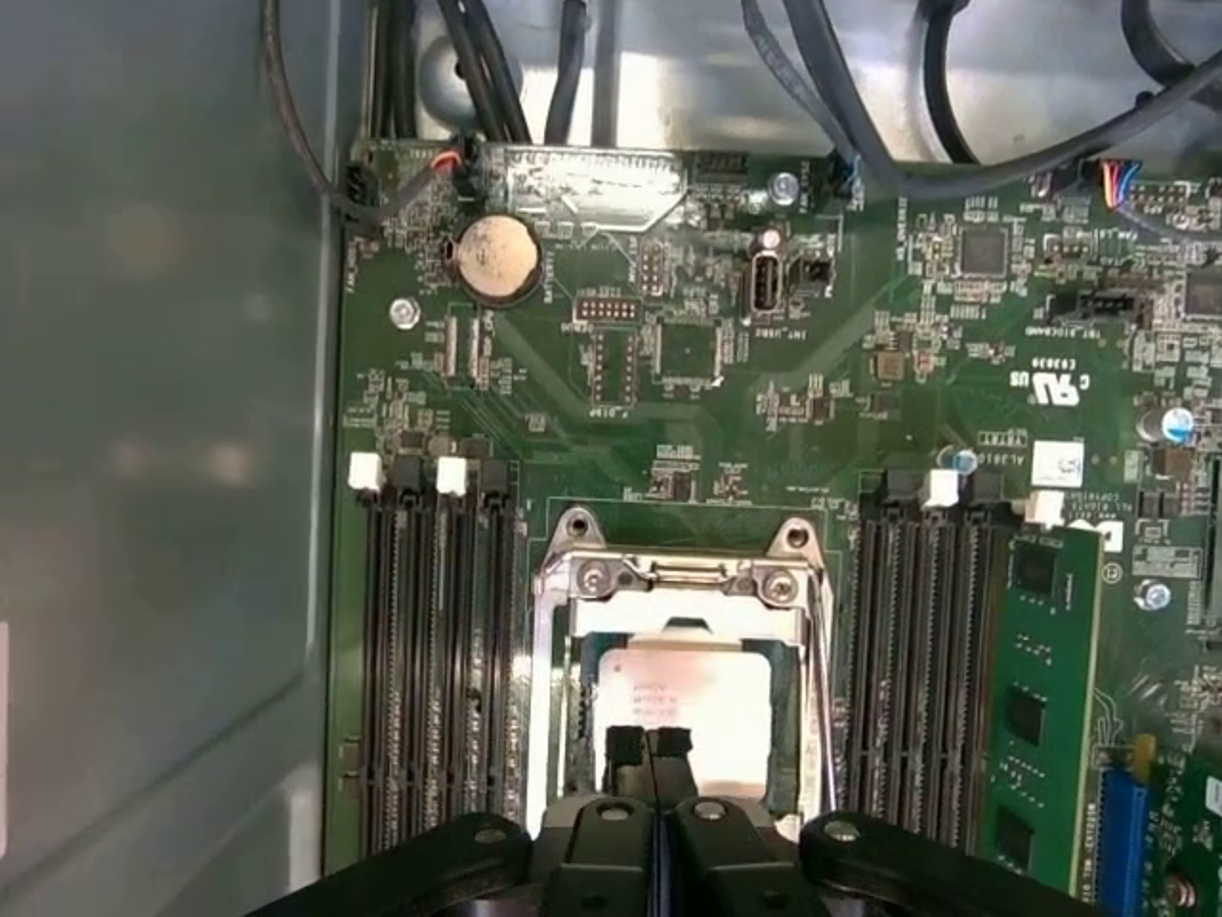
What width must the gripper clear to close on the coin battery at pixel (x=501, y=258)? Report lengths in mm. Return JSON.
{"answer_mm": 23}
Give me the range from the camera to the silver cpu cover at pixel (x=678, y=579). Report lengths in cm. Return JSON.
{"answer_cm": 18.9}
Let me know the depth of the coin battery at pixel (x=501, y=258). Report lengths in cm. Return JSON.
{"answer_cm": 18.6}
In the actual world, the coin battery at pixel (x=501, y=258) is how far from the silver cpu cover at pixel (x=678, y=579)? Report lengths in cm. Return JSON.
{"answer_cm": 9.0}
